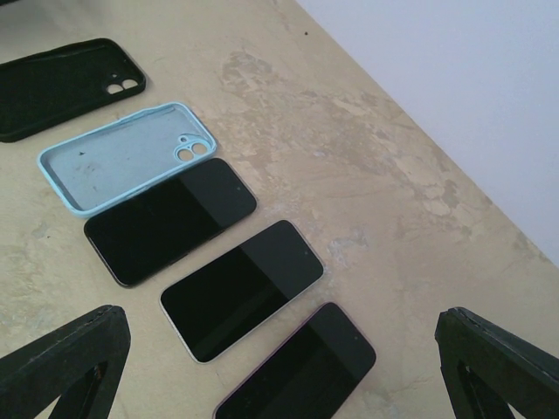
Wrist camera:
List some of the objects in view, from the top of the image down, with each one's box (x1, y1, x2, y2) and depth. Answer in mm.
1. black phone case: [0, 38, 146, 142]; 325 mm
2. light blue phone case: [38, 102, 217, 218]; 310 mm
3. black smartphone: [84, 158, 257, 286]; 297 mm
4. black smartphone: [161, 221, 323, 362]; 294 mm
5. black smartphone: [214, 303, 376, 419]; 291 mm

